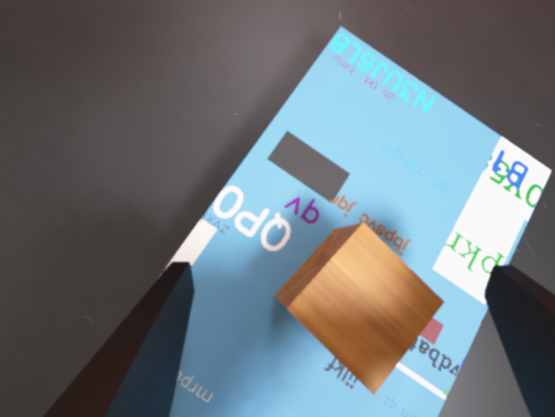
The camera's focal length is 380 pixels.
Which has the larger depth value, the block at pixel x=361, y=302 or the book at pixel x=286, y=209? Use a full sentence.
Of the block at pixel x=361, y=302 and the book at pixel x=286, y=209, the one with the larger depth is the book.
In this photo, does the spot at x=506, y=339 lie less than 300 mm from the point the shot was taken from? (yes/no)
yes
what's the real distance the book at pixel x=286, y=209 to the block at pixel x=361, y=302
Measure in millimeters. Roughly is fine. Use a full sentence.
The block at pixel x=361, y=302 lies at a distance from the book at pixel x=286, y=209 of about 54 mm.
Tell me the distance from the camera to the spot at x=281, y=365. Measure in millimeters. Roughly is fine. Use a full sentence.
Looking through the camera, the spot at x=281, y=365 is about 158 mm away.
